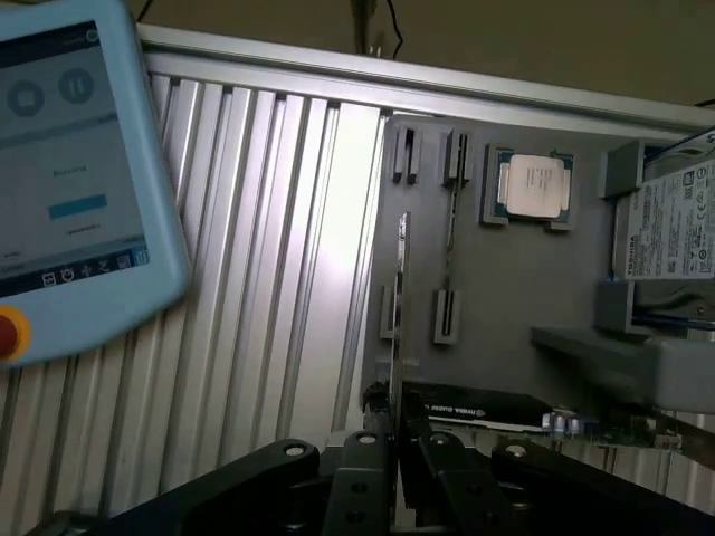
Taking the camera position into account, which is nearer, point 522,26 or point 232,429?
point 232,429

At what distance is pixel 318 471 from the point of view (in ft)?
0.336

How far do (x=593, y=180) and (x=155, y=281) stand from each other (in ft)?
1.016

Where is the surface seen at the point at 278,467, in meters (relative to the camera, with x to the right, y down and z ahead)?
(-0.017, 0.042, 0.094)

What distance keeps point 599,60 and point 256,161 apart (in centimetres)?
126.5

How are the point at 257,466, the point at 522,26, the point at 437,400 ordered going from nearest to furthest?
1. the point at 257,466
2. the point at 437,400
3. the point at 522,26

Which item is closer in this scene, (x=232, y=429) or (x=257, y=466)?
(x=257, y=466)

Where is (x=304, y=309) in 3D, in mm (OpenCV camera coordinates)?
(-38, 27, 321)

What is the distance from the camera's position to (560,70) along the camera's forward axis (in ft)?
3.950

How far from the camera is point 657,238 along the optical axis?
0.256m

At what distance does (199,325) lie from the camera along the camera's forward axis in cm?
31.8

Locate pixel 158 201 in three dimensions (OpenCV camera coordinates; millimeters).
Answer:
(-128, -46, 282)

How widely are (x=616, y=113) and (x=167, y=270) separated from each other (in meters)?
0.338

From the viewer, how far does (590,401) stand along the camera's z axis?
0.307 metres

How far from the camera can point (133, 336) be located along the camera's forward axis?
0.320 m

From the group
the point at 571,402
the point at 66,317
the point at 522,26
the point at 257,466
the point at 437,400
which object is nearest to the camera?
the point at 257,466

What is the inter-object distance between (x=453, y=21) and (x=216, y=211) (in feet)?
3.800

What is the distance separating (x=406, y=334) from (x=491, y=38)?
118.1 centimetres

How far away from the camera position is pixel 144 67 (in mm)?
298

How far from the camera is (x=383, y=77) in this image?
32.5 centimetres

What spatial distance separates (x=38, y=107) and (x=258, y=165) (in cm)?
14.6

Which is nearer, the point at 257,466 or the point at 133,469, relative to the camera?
the point at 257,466

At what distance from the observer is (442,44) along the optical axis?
1201 millimetres
